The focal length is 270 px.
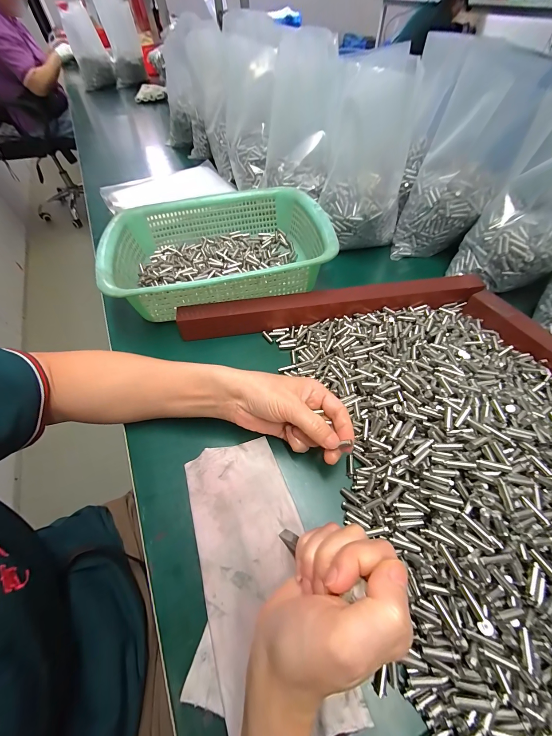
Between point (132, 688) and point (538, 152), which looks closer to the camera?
point (132, 688)

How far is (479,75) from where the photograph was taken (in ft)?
1.05

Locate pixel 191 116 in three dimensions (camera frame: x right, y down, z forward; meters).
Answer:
(-0.211, -0.625, 0.683)

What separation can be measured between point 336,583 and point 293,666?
3.9 centimetres

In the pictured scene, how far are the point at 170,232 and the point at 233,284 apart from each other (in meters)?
0.34

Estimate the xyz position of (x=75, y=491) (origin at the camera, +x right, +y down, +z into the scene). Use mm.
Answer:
(-339, 209, 465)

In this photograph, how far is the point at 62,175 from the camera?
2.02m

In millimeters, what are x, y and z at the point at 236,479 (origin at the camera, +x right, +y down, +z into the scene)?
(-37, 104, 256)

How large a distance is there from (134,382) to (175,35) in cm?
84.9

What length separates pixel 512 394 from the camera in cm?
24.6

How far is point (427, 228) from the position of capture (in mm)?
421

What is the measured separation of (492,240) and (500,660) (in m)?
0.42

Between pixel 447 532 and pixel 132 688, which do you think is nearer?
pixel 447 532

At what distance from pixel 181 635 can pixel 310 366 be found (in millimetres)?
255

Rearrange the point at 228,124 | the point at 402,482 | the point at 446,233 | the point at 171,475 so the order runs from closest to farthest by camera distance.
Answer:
the point at 402,482
the point at 171,475
the point at 446,233
the point at 228,124

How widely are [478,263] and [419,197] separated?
0.14 meters

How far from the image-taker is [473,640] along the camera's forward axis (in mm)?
174

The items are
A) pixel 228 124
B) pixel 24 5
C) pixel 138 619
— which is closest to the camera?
pixel 138 619

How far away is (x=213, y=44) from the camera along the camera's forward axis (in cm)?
54.3

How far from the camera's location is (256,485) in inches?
9.97

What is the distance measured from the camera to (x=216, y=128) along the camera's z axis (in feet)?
2.00

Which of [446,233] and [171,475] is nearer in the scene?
[171,475]

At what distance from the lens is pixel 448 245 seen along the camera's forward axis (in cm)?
44.1
